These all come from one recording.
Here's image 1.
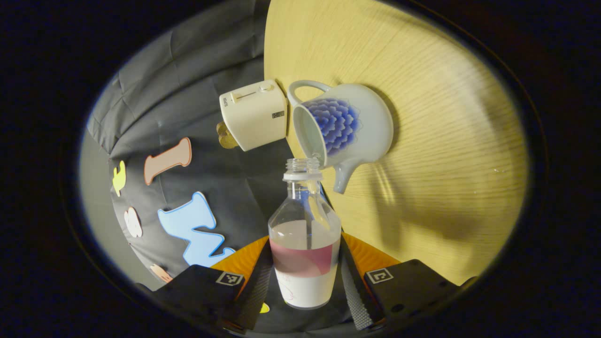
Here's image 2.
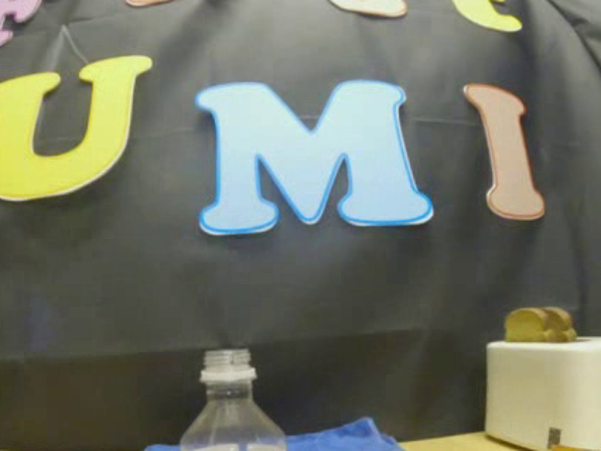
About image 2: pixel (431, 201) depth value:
75.1 cm.
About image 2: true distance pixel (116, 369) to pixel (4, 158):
47.0 cm.
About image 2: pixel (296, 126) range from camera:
74.8 cm.
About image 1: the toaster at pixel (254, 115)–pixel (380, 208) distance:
32.1 cm.
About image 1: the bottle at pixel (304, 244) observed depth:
9.7 cm.
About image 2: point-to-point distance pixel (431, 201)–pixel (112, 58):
64.8 cm.
